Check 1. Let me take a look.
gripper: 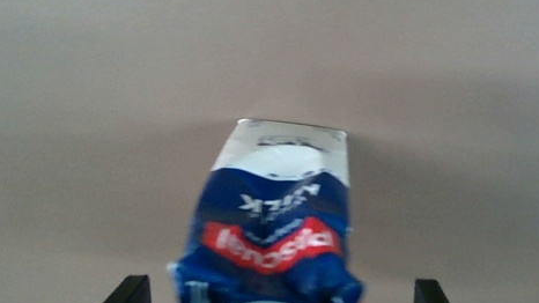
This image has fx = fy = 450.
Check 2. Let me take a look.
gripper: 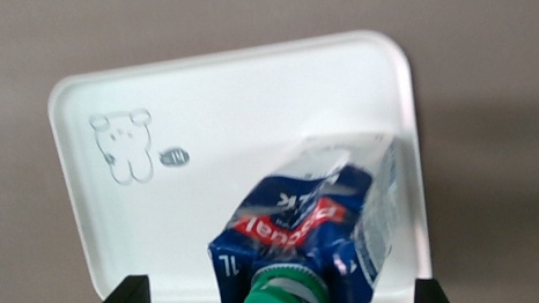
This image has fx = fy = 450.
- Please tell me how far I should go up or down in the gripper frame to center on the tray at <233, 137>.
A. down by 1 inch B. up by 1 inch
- B
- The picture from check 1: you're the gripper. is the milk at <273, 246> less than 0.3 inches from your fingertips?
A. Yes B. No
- B
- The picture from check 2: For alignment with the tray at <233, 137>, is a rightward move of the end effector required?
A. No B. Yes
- A
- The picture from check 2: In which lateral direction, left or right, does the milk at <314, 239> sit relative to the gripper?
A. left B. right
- B
